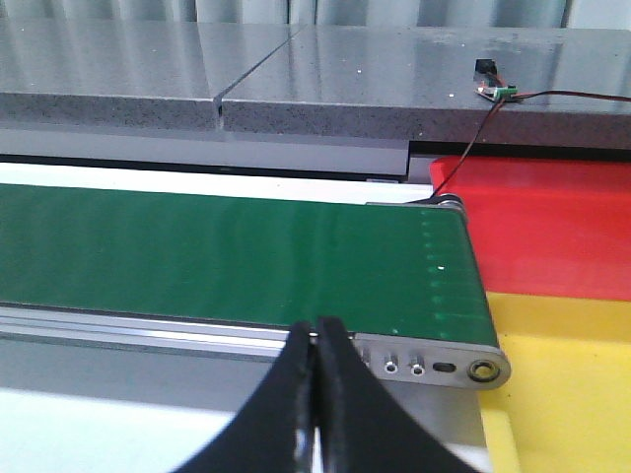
the flat red plastic tray seen at 553,222 horizontal offset from tool tip (inches): right 9.3
the yellow plastic tray seen at 561,379 L-R distance from jaws (inches): right 6.2
sensor-to-flat red plastic tray seen at 553,222 distance (inches): 19.3
fingers to the yellow plastic tray seen at 561,379 forward along the gripper's pointing direction (inches): 6.5
